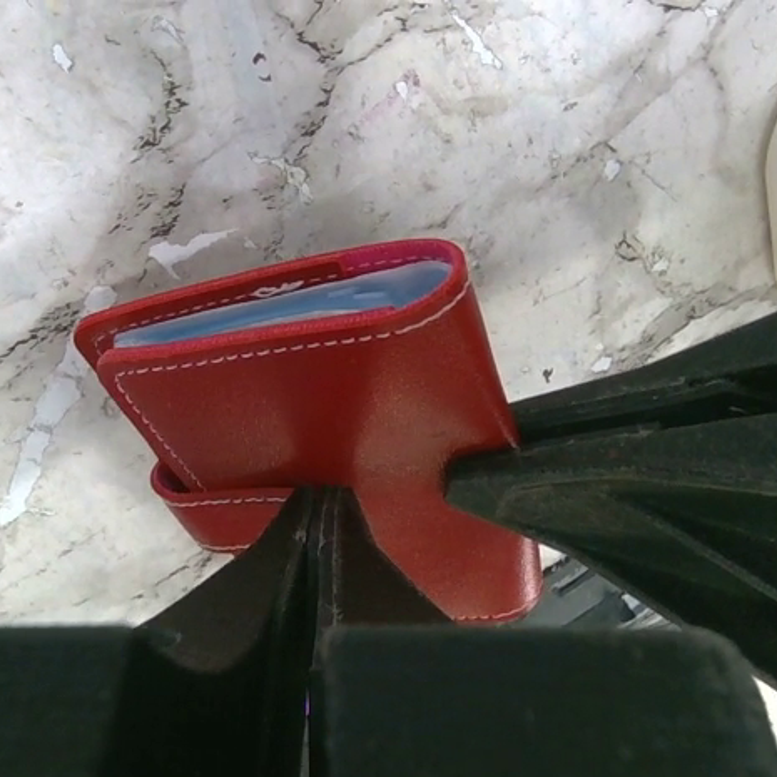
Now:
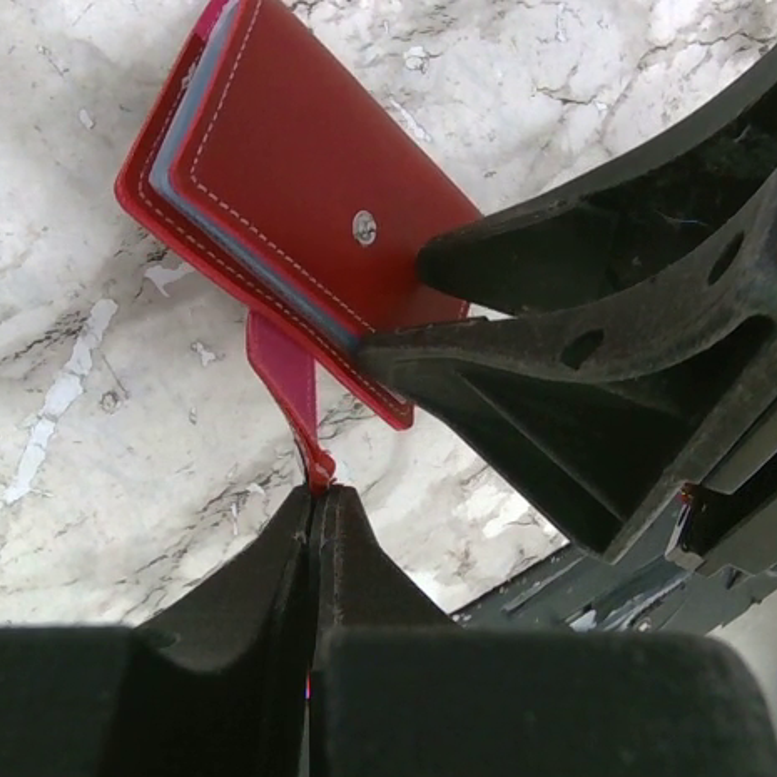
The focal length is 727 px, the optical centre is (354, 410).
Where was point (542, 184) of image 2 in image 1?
[631, 116]
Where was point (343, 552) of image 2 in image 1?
on the gripper
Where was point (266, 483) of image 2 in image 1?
hidden
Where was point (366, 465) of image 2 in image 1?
hidden
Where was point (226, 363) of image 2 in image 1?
hidden
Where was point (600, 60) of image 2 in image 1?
out of view
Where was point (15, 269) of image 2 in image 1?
out of view
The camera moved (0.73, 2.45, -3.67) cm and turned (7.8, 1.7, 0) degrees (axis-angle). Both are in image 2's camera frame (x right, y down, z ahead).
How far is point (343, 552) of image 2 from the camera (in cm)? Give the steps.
Same point in image 1: it moves with the camera, so can't triangulate
Depth by eye ≈ 10.3 cm
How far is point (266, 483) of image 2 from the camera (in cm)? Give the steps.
Same point in image 1: hidden, so can't triangulate
Depth by eye ≈ 24.1 cm
